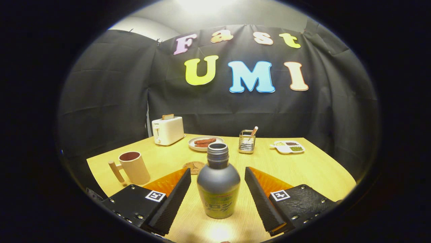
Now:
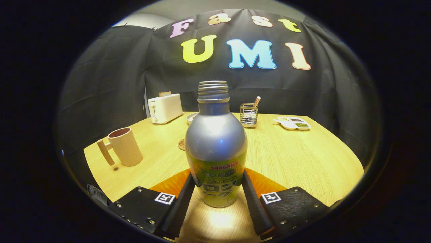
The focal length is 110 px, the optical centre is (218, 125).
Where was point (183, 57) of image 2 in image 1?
[186, 78]
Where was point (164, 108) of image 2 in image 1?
[167, 131]
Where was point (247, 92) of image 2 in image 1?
[246, 117]
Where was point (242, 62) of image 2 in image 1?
[243, 86]
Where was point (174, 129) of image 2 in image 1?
[177, 153]
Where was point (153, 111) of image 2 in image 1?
[156, 133]
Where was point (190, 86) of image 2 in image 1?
[192, 109]
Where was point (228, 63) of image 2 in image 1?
[229, 87]
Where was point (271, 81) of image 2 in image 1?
[269, 105]
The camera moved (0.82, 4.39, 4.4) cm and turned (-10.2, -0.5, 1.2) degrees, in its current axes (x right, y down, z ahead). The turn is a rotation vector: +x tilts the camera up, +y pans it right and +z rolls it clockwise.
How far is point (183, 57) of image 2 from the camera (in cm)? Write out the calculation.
Match in image 1: (186, 78)
Lens distortion: too large to triangulate
Estimated depth ~ 73.6 cm
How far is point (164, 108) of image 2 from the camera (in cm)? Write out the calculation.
Match in image 1: (167, 131)
Lens distortion: too large to triangulate
Estimated depth ~ 56.4 cm
